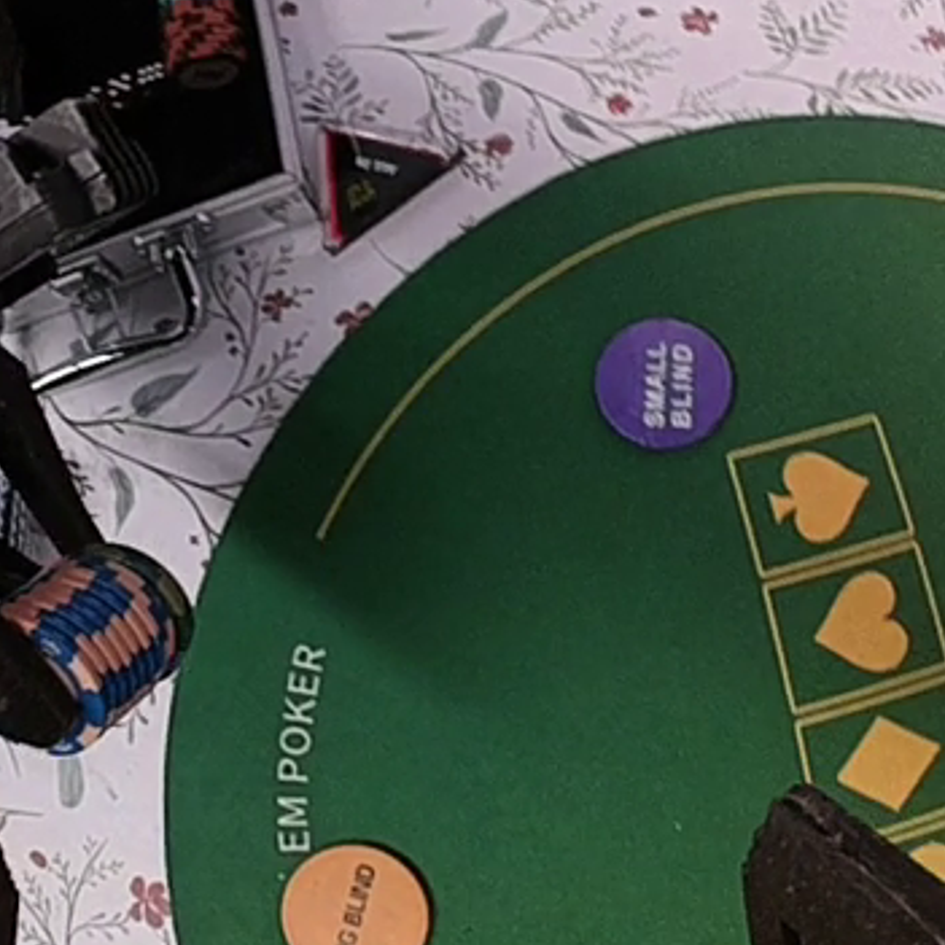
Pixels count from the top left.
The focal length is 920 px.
The lateral move that lines the hand up with the purple small-blind disc at 663,380 is 9.9 cm right.
My fingers reach the orange big-blind disc at 359,914 once I move 0.4 cm left, 17.5 cm down and 10.2 cm forward.
Straight-line range from the fingertips to the black-red triangle marker at 378,176: 30.5 cm.
To line the gripper up with the chips at 90,644, it needs to move 6.3 cm left.
